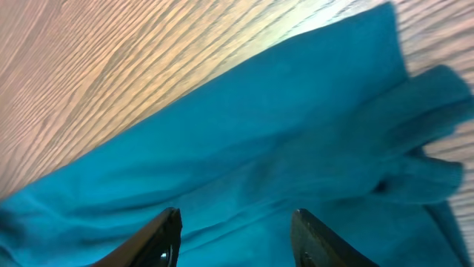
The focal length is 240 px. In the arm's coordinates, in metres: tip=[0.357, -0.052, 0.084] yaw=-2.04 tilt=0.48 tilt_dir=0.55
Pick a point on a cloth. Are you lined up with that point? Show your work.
Cloth: pixel (300, 133)
Going straight down, the gripper lands at: (285, 159)
Error right in the picture: about 0.009 m
Error up in the picture: about 0.019 m
Picture right, in the arm's axes = (cos(yaw), sin(yaw)) = (cos(-2.04), sin(-2.04)) = (-0.452, -0.892)
Picture up, in the arm's axes = (-sin(yaw), cos(yaw)) = (0.892, -0.452)
Move = error right * picture right + error up * picture up = 0.009 * (-0.452, -0.892) + 0.019 * (0.892, -0.452) = (0.013, -0.017) m
Goal = tip + move = (0.357, -0.052) + (0.013, -0.017) = (0.370, -0.069) m
Distance to move = sqrt(0.013^2 + (-0.017)^2) = 0.021 m
Lined up (within 0.02 m)? 0.021 >= 0.02, so no
